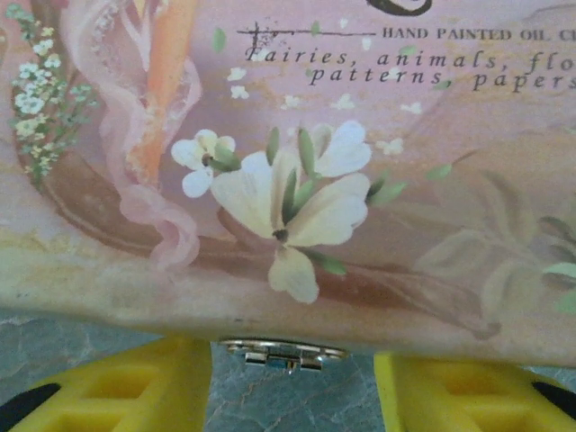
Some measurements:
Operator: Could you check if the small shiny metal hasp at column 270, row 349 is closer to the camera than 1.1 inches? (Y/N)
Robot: N
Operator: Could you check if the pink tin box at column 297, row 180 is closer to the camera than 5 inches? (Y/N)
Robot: Y
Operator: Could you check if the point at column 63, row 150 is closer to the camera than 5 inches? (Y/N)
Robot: Y
